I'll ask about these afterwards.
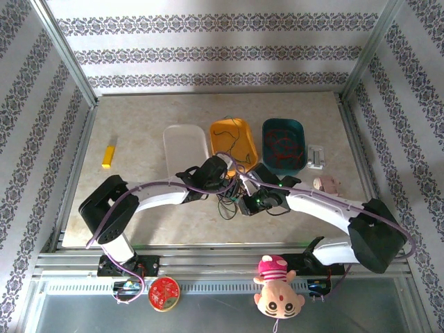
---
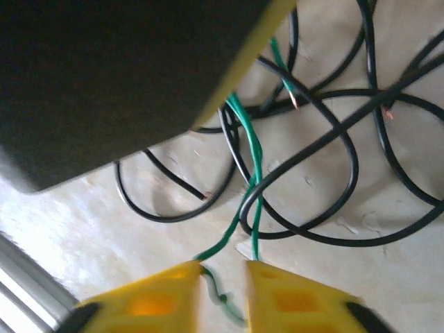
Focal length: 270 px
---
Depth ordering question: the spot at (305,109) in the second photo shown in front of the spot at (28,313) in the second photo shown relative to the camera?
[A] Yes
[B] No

[A]

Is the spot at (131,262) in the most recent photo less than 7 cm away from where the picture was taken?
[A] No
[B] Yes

[A]

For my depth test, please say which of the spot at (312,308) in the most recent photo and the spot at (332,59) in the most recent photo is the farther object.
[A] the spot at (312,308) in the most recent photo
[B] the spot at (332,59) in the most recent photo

[B]

